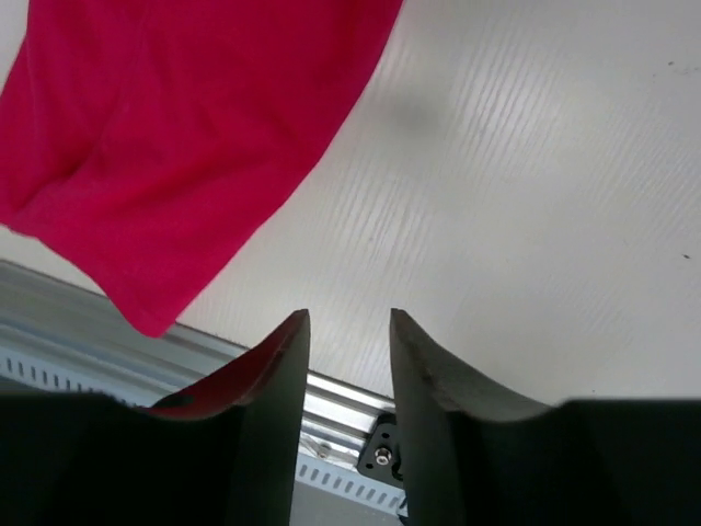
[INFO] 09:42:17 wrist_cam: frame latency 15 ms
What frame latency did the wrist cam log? 15 ms
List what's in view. red-pink cloth, whitish surface, metal rail with slots, small black bracket with a bolt, dark gripper fingers
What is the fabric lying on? The fabric is lying on a pale, flat surface, with one corner reaching over the metal rail at its edge.
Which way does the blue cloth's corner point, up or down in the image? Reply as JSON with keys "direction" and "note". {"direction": "down", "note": "the cloth is red-pink, not blue"}
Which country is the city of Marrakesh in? Morocco
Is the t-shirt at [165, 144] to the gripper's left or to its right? left
